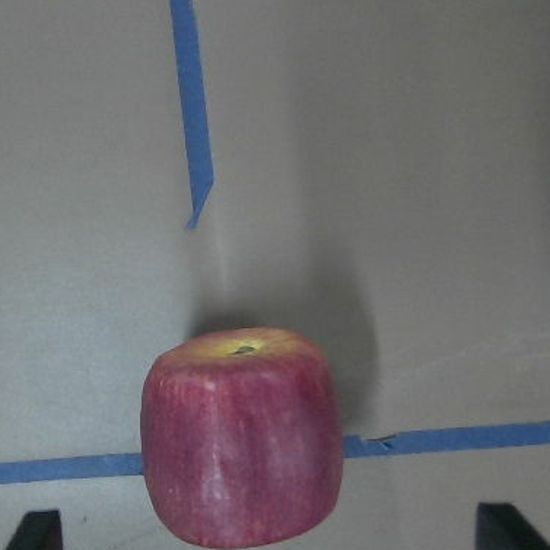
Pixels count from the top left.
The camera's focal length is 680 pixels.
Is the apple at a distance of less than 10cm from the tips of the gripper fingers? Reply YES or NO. YES
